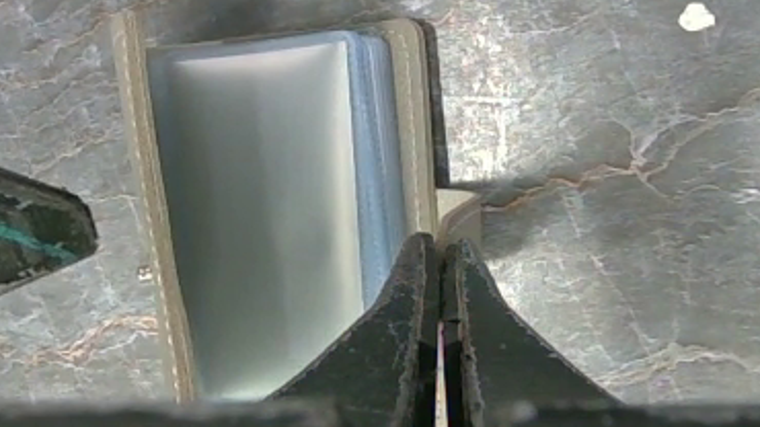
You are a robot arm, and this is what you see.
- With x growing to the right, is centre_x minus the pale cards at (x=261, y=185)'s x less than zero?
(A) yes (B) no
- B
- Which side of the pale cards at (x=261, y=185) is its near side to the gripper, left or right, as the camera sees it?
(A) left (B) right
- B
